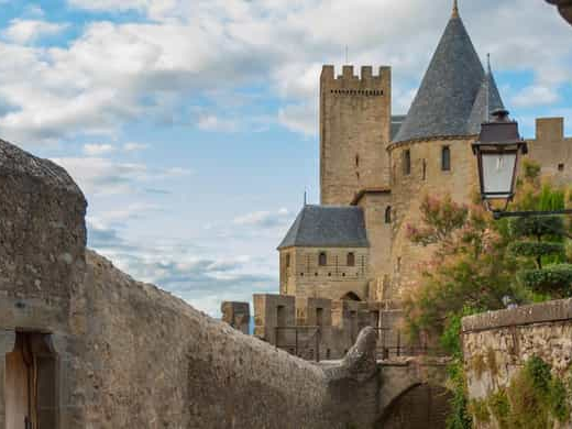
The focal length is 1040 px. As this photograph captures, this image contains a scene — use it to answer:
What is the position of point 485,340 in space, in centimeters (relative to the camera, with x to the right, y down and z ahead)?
(227, 144, 1190)

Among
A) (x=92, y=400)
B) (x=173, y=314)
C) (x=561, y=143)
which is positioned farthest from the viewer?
(x=561, y=143)

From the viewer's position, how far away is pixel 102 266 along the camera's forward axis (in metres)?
9.18

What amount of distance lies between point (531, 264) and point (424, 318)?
5.45 m

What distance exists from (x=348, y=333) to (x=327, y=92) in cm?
3404

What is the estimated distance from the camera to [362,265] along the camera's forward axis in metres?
52.7

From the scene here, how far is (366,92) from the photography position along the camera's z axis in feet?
208

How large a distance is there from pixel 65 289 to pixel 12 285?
879 millimetres

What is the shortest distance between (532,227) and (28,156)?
32.8 feet

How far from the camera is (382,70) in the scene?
2508 inches

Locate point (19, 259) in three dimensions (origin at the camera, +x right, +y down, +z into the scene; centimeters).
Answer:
(-183, 30, 713)

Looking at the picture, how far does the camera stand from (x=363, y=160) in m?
62.9

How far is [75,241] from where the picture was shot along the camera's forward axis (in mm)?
8060

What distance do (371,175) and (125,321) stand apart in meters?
53.7

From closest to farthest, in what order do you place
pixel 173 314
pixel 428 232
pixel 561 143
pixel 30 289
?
pixel 30 289 < pixel 173 314 < pixel 428 232 < pixel 561 143

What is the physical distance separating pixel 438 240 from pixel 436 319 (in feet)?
16.8

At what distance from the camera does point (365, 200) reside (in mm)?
52777

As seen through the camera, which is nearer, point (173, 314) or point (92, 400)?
point (92, 400)

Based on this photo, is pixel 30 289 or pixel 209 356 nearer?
pixel 30 289

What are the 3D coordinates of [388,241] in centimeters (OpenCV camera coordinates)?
(509, 133, 5169)

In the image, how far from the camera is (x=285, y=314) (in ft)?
98.0

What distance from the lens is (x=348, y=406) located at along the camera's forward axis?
23150mm

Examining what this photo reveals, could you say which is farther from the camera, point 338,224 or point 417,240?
point 338,224
